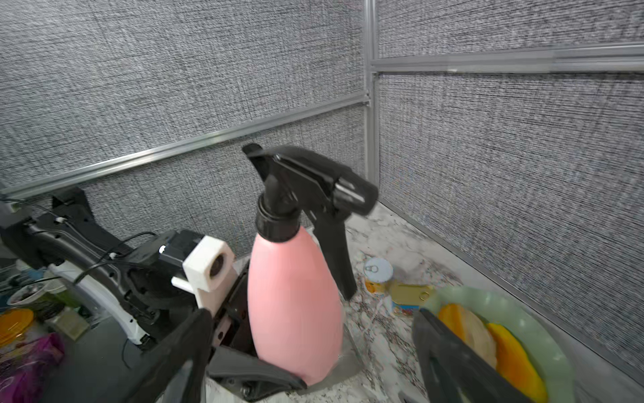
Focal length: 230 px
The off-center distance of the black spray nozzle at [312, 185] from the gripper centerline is 2 mm to the left.
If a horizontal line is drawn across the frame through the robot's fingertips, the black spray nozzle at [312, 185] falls above it.
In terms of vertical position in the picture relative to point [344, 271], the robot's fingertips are further down.
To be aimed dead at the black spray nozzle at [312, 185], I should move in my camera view up.
